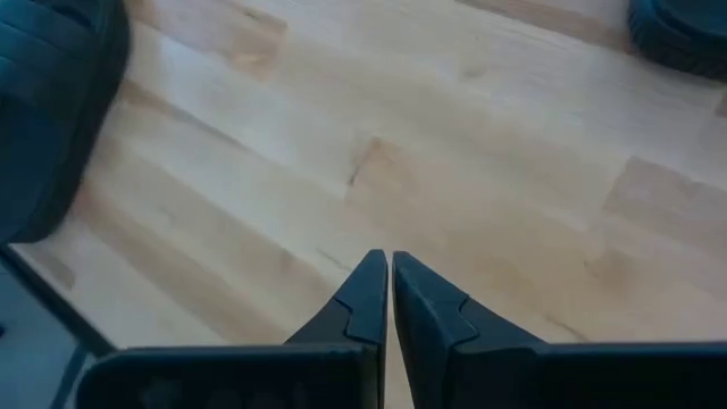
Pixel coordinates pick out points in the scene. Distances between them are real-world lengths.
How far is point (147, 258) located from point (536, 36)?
0.302m

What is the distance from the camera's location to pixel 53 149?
0.283m

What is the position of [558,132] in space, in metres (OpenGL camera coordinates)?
(0.100, 0.036, -0.187)

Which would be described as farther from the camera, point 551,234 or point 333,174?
point 333,174

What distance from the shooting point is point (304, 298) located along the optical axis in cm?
23.3

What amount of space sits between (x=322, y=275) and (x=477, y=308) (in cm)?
16.7

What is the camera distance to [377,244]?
0.218 meters

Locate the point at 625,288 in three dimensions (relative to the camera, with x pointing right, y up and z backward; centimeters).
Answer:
(12.5, -4.0, -17.4)

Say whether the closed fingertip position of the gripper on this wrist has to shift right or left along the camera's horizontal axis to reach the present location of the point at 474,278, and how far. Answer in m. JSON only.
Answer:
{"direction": "right", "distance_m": 0.050}

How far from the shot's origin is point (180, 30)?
282 mm

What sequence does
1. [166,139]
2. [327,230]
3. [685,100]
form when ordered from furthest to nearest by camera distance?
1. [166,139]
2. [327,230]
3. [685,100]

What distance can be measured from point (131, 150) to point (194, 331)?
0.502ft

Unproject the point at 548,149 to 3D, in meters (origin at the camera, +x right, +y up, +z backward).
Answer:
(0.095, 0.028, -0.188)

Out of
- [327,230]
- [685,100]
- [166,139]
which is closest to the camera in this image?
[685,100]

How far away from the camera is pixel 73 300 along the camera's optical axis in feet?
1.022

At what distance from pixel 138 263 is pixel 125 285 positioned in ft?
0.075

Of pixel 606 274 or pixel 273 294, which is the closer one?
pixel 606 274

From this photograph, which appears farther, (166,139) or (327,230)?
(166,139)

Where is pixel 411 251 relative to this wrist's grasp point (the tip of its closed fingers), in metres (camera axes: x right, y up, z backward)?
(0.018, -0.009, -0.101)

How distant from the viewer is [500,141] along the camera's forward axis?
0.644 ft

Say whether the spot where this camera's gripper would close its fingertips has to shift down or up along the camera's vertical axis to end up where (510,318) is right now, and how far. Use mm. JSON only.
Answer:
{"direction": "down", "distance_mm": 41}

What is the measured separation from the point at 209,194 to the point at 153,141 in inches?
2.82

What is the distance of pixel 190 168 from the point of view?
0.271 meters

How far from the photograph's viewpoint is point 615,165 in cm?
17.7

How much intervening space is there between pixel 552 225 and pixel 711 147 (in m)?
0.074

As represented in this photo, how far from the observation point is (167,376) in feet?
0.112

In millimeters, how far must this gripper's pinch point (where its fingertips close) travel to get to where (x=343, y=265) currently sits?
119
